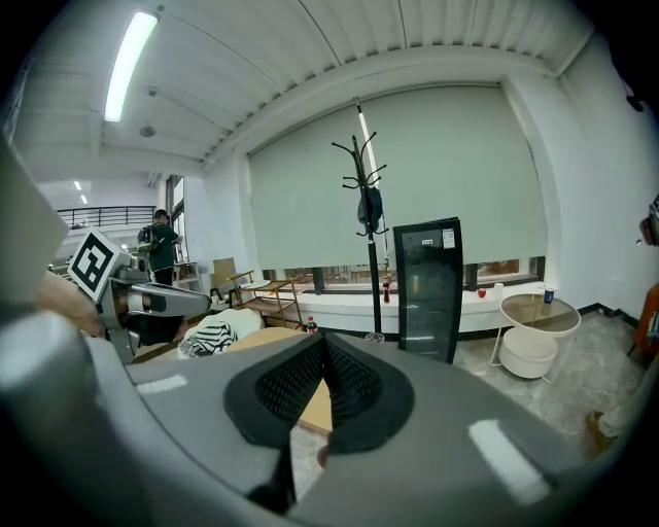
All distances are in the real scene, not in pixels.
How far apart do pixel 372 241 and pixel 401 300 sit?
39.8 cm

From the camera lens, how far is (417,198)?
3.895 ft

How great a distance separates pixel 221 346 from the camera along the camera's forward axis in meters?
1.070

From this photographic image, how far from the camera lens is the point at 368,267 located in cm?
163.0

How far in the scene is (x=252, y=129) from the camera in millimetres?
1530

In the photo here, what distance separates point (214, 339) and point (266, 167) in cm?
203.9

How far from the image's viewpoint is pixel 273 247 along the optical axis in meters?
1.943

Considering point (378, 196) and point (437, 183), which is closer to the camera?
point (378, 196)

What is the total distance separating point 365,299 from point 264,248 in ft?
4.704

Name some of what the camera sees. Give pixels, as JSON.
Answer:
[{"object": "tabletop", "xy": [314, 407]}]

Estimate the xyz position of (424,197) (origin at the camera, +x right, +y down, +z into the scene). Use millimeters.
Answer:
(839, -504, 1159)

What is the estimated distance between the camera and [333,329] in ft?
5.008

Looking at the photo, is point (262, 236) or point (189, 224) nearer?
point (262, 236)

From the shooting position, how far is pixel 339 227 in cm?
154.2

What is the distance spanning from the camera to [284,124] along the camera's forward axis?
1.540 m

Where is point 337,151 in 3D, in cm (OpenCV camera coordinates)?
(10.9, -106.5, 141.9)

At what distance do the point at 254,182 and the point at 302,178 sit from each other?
79.7 centimetres

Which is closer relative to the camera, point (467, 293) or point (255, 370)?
point (255, 370)
